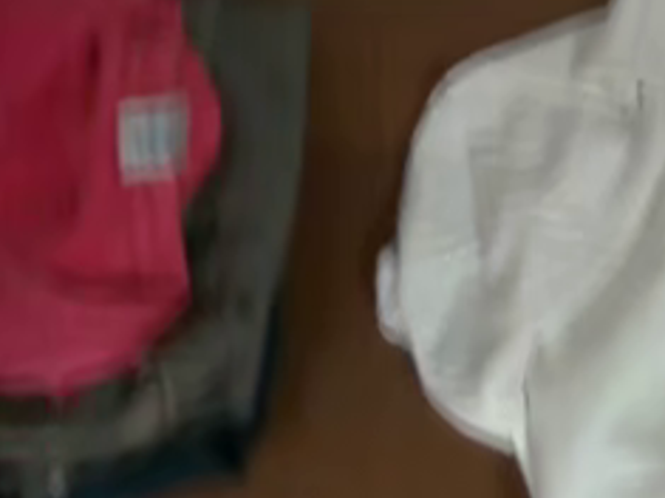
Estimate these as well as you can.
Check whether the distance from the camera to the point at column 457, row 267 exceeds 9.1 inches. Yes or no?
yes
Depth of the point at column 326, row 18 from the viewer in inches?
In camera coordinates, the point at column 326, row 18 has a depth of 22.2 inches.
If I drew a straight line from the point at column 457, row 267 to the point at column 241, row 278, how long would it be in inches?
The vector from the point at column 457, row 267 to the point at column 241, row 278 has a length of 4.6 inches.
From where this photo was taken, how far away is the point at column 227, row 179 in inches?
The z-distance from the camera to the point at column 227, row 179 is 19.1 inches.
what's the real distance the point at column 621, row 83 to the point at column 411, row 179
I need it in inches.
The estimated distance from the point at column 411, row 179 to the point at column 621, row 83 is 5.2 inches.
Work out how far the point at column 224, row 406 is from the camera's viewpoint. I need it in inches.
The camera is separated from the point at column 224, row 406 by 18.0 inches.
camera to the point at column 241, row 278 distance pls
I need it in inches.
Measured from the camera, the point at column 241, row 278 is 18.2 inches away.
